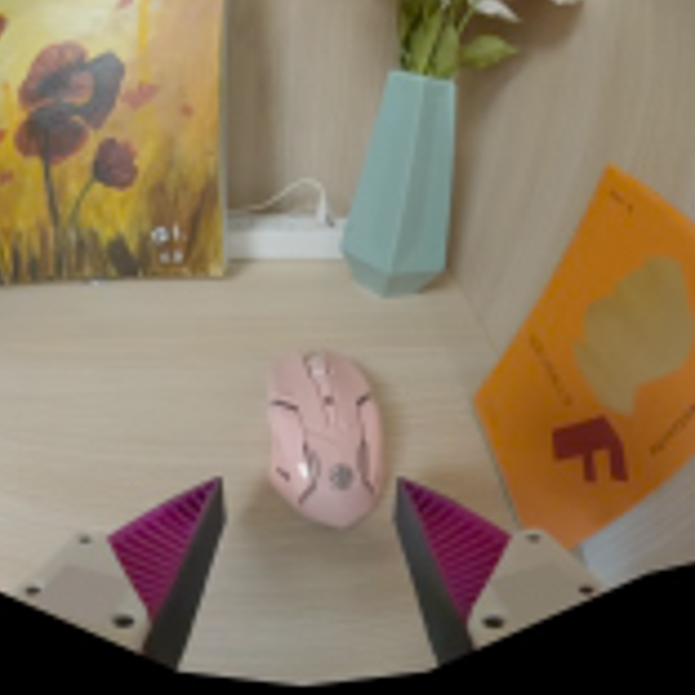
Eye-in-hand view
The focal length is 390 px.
distance from camera to the flower painting at <82, 91> in m? A rough figure will do. Number only.

0.22

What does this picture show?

The picture shows an open gripper positioned by a pink computer mouse on a light wooden desk, with a painting, a vase and an orange printed item around it.

Tell me how far into the scene the orange card at <621, 354> sits, measured from the camera. In m, please. A rough figure will do. Number only.

0.15

What's the as-the-crow-flies distance from the pale bench at <73, 438> to the surface at <470, 581> in m? A rough figure will do. Number only.

0.24

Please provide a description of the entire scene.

A pink computer mouse rests on a light wooden surface, between the two jaws of a gripper with magenta ribbed pads. Behind it are a painting of dark red flowers on a yellow background, a white power strip with a cable plugged in, and a teal vase holding leafy stems. An orange item with a dark red letter F leans against the wall on the right.

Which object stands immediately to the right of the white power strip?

A pale teal faceted vase stands immediately to the right of the power strip.

